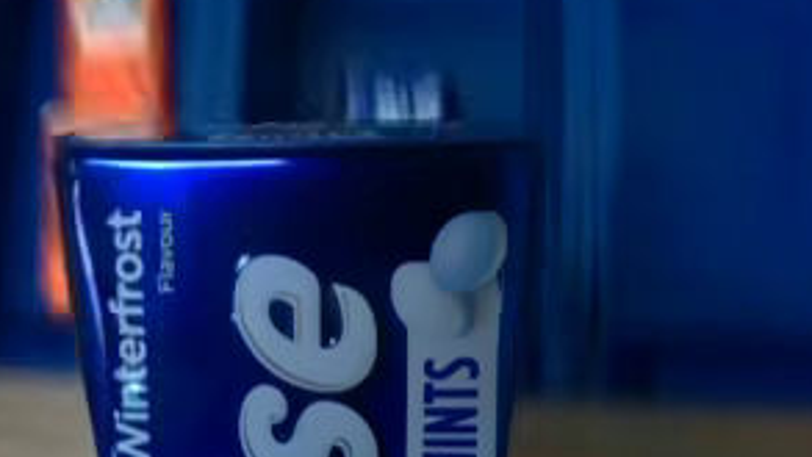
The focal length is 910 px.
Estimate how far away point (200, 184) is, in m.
0.064
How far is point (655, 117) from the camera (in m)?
0.294
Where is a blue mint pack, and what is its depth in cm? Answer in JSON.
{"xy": [300, 261], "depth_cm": 6.4}
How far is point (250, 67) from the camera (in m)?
0.241
